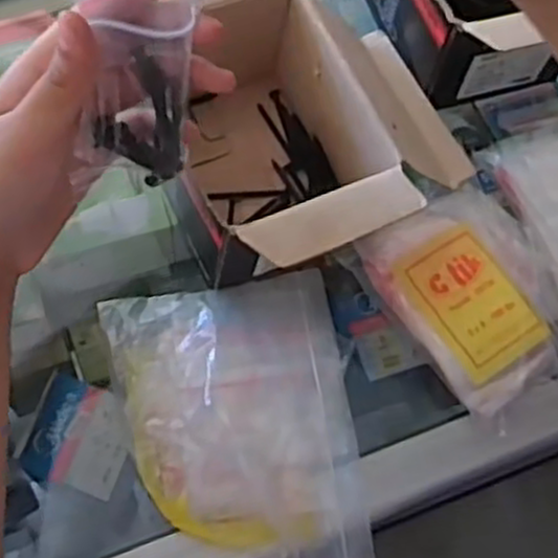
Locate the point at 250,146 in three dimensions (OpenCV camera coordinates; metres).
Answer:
(-0.016, -0.076, 0.458)

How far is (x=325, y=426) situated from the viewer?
1.238 ft

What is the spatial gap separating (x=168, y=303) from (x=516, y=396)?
17.7 cm

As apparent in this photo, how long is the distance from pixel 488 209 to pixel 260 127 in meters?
0.134

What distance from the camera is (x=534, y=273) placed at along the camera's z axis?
437 mm

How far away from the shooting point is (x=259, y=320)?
40.8 cm

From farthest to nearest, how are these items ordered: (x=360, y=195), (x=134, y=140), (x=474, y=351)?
(x=474, y=351) → (x=360, y=195) → (x=134, y=140)

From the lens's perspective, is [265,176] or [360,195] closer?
[360,195]

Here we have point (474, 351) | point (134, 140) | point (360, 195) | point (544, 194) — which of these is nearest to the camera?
point (134, 140)

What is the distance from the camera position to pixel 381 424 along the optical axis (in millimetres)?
550

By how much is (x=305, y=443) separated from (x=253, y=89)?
8.25 inches

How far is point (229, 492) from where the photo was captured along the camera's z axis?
1.218 ft

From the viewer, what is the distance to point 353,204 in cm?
36.0

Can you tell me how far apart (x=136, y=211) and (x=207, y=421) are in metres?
0.182

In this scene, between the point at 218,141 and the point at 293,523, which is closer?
the point at 293,523

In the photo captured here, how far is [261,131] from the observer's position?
1.513 feet

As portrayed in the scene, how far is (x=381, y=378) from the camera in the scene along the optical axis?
1.779 feet

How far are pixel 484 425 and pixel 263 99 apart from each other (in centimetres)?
21.5

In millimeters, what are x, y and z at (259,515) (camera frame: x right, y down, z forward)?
(-10, 106, 369)

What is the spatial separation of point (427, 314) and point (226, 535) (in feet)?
0.470

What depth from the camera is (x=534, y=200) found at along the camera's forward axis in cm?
44.4

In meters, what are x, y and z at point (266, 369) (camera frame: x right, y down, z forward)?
(-0.007, 0.043, 0.389)

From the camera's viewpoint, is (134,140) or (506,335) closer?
(134,140)
